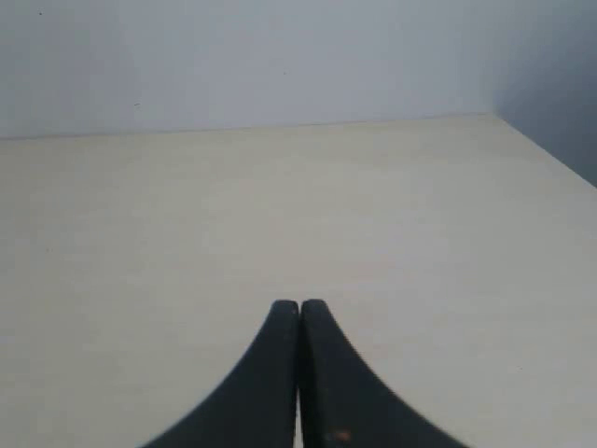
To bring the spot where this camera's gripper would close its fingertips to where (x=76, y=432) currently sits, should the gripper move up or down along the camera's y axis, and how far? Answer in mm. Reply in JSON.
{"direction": "down", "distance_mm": 106}

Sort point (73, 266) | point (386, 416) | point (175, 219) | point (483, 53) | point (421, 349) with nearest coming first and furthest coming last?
point (386, 416) < point (421, 349) < point (73, 266) < point (175, 219) < point (483, 53)

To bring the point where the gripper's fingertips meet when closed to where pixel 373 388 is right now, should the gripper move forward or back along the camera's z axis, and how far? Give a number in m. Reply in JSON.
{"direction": "back", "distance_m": 0.043}

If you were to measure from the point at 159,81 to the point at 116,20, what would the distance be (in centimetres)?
8.7

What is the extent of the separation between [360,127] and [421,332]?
0.385 m

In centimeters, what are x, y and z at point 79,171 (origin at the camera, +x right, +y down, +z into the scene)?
(-26.3, -4.2, 56.0)

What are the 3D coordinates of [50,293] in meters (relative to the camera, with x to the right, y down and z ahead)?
(-0.203, 0.072, 0.382)

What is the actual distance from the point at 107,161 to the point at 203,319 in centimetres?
31.3

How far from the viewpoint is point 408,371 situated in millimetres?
315

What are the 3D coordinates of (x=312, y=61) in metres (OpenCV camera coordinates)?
(0.020, -0.194, 0.618)

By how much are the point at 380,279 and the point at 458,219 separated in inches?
4.96

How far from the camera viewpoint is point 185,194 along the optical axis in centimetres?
51.4

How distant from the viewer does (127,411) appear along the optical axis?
294mm

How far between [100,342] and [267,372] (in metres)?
0.302

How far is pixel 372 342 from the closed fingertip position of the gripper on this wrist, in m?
0.232

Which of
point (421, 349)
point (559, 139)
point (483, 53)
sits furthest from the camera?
point (559, 139)

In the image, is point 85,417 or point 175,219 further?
point 175,219

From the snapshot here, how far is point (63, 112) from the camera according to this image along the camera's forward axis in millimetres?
631

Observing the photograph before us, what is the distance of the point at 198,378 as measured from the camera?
314mm

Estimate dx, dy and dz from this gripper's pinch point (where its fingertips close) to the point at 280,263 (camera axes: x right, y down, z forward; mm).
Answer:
(-15, 20, 292)

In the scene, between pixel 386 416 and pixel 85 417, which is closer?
pixel 386 416

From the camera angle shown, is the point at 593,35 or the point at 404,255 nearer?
the point at 404,255

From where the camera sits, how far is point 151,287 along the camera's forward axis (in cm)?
38.9

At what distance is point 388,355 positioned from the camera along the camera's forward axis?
0.326 m

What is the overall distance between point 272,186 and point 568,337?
31.7cm

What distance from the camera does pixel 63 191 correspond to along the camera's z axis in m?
0.520

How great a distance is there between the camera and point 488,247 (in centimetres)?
42.5
